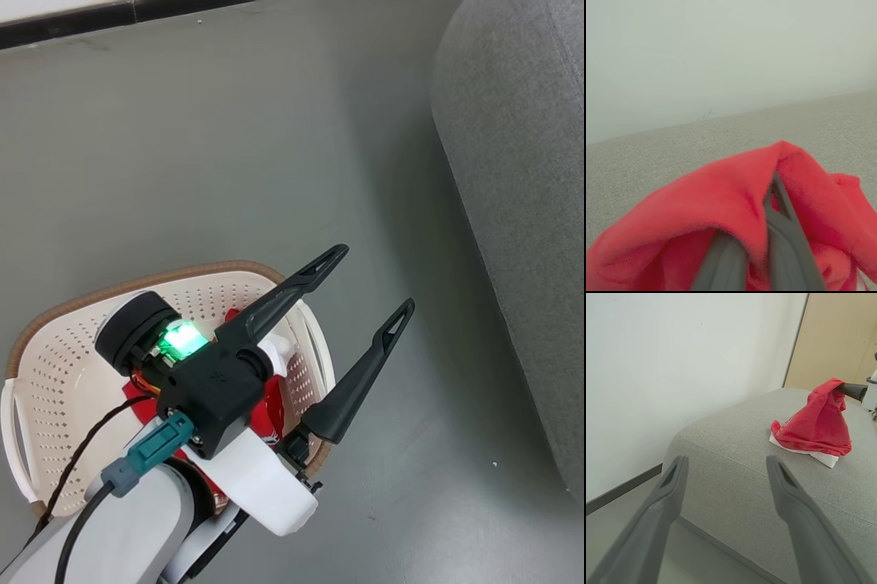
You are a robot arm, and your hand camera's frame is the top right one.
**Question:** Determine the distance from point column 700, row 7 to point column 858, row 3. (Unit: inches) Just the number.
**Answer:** 14.1

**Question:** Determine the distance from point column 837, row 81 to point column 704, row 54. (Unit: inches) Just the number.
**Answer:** 14.7

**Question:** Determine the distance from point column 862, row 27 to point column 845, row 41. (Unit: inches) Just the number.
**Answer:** 2.0

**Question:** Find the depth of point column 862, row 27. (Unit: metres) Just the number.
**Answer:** 0.707

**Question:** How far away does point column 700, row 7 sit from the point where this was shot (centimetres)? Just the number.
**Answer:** 57.0

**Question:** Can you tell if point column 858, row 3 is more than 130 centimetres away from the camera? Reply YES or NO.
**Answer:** NO

